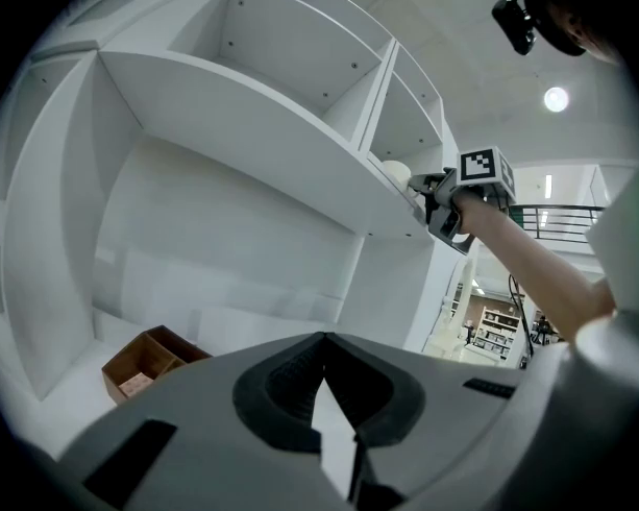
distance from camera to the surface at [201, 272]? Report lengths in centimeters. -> 32.4 centimeters
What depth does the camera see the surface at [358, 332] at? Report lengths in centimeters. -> 42.8 centimeters
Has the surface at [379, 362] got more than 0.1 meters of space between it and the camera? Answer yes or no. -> no
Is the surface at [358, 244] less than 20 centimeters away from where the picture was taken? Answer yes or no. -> no
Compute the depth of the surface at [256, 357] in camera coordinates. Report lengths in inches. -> 2.6 inches
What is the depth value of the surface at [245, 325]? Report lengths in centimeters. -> 33.9 centimeters
